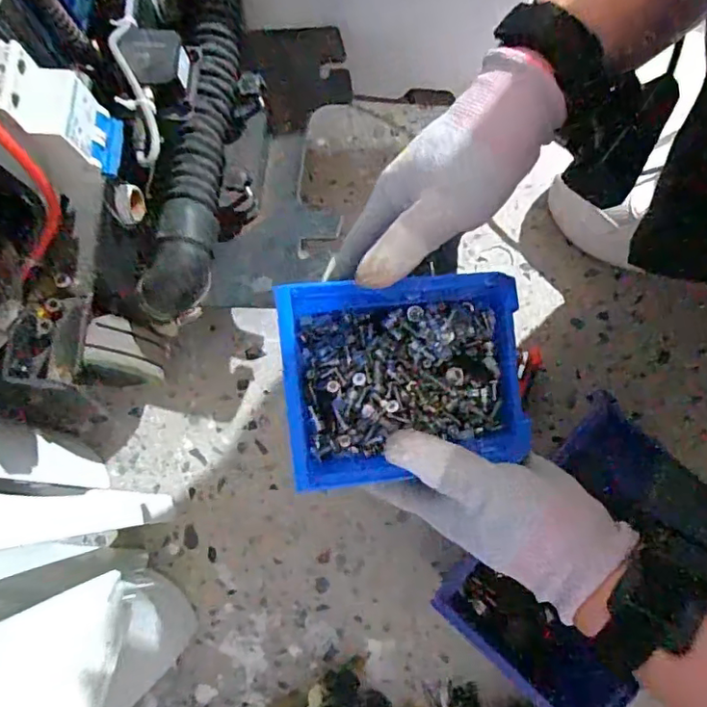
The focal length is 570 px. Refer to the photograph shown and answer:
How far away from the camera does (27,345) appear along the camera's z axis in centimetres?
36.4

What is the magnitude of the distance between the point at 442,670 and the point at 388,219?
0.375m

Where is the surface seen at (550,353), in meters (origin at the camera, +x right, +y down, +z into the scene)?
(0.186, 0.000, 0.521)

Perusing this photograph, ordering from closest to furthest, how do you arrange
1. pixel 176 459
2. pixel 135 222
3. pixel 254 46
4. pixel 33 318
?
pixel 33 318
pixel 135 222
pixel 254 46
pixel 176 459

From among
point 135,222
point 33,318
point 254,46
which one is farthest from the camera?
point 254,46

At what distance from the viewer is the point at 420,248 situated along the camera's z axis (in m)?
0.280

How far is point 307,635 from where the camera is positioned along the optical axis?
1.556 ft

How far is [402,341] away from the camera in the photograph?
336mm

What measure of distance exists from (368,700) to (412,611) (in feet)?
0.256

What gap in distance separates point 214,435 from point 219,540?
93mm

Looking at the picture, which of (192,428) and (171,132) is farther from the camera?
(192,428)

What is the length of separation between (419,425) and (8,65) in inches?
10.45

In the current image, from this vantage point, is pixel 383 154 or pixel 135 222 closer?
pixel 135 222

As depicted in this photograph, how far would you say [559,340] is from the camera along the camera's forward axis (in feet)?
1.719

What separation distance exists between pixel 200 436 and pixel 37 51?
30.7 centimetres

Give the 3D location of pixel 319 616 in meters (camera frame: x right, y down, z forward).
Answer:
(-0.029, 0.224, 0.476)

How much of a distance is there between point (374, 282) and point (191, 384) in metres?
0.310

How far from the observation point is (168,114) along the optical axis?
1.312 feet

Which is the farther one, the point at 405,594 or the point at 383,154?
the point at 383,154

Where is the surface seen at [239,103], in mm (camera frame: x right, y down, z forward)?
(-87, -193, 459)

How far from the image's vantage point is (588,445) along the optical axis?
1.596ft

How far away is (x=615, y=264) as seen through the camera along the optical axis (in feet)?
1.771

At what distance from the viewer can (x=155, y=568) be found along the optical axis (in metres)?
0.489
